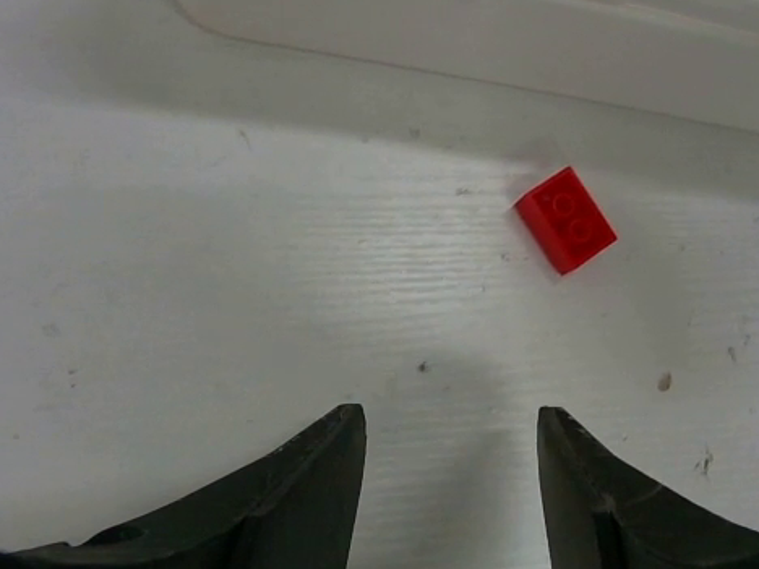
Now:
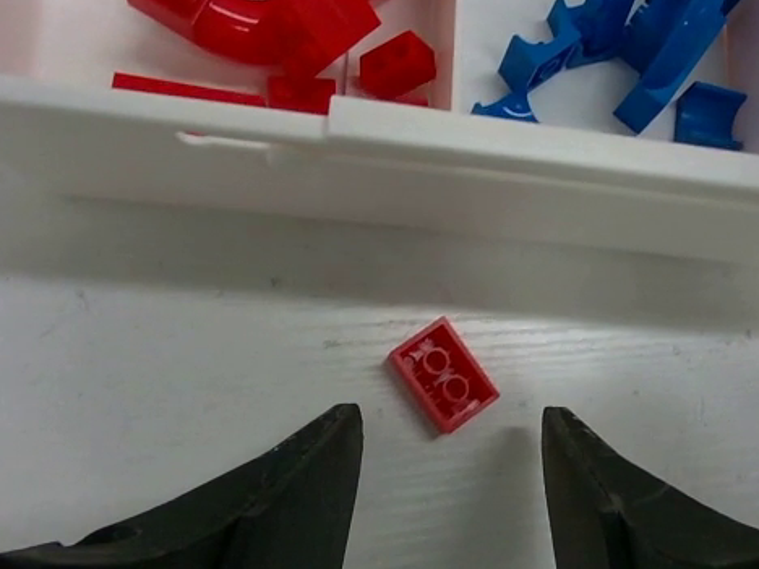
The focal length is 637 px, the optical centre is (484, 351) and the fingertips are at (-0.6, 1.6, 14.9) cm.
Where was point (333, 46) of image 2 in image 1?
out of view
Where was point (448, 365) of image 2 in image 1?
[573, 208]
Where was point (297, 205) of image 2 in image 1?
[443, 56]
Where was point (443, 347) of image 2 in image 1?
[568, 193]
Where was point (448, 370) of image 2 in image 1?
[573, 213]
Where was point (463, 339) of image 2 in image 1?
[585, 187]
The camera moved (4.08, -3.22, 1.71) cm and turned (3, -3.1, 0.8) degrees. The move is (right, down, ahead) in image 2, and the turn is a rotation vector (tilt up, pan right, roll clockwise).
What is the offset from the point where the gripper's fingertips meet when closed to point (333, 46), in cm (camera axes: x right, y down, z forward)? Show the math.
Match in image 1: out of view, so can't triangulate
Estimated depth: about 13.8 cm
Right of the camera = (x - centre x) * depth / focal length = (333 - 484) * 13.8 / 637 = -3.3 cm
Down from the camera = (y - centre y) * depth / focal length = (46 - 351) * 13.8 / 637 = -6.6 cm
From the fingertips = (right, down, depth) - fingertips = (-3.3, -6.6, 13.8) - (-0.6, 1.6, 14.9) = (-2.7, -8.2, -1.1) cm
Between the fingers? no
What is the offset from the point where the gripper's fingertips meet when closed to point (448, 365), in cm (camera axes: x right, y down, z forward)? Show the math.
Match in image 1: (573, 208)
Lens distortion: small
With the camera's turn undone = (573, 208) rotated by (-3, 3.1, -0.8) degrees = (606, 240)
Disparity in x = 606 - 448 = 158 px
Pixels from centre = 606 - 484 = 122 px
Depth = (focal length * move right - pixels from centre * move ahead) / disparity = (637 * 4.08 - 122 * 1.71) / 158 = (2598.96 - 208.62) / 158 = 2390.34 / 158 = 15.1 cm
Right of the camera = (x - centre x) * depth / focal length = (448 - 484) * 15.1 / 637 = -0.9 cm
Down from the camera = (y - centre y) * depth / focal length = (365 - 351) * 15.1 / 637 = 0.3 cm
From the fingertips = (right, down, depth) - fingertips = (-0.9, 0.3, 15.1) - (-0.6, 1.6, 14.9) = (-0.3, -1.3, 0.2) cm
Between the fingers? maybe
